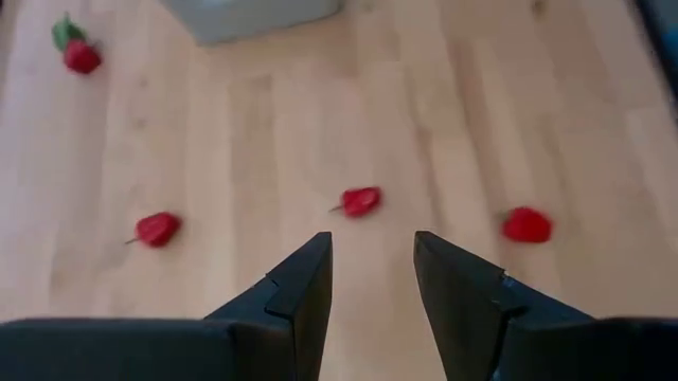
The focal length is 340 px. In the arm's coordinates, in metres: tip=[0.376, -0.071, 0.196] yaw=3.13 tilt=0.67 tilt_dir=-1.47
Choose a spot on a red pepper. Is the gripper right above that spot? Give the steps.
Red pepper: at (361, 200)
Where the gripper would land: (374, 287)
Gap right in the image ≈ -0.009 m
Gap up in the image ≈ 0.072 m
Image right, in the arm's axes = (cos(yaw), sin(yaw)) = (cos(3.13), sin(3.13)) = (-1.000, 0.012)
Image up, in the arm's axes = (-sin(yaw), cos(yaw)) = (-0.012, -1.000)
Move = gap right × image right + gap up × image up = -0.009 × (-1.000, 0.012) + 0.072 × (-0.012, -1.000) = (0.008, -0.072) m
Goal = tip + move = (0.376, -0.071) + (0.008, -0.072) = (0.384, -0.143) m
Distance to move = √(0.008² + (-0.072)²) = 0.072 m
Lined up (within 0.02 m)? 0.072 ≥ 0.02, so no
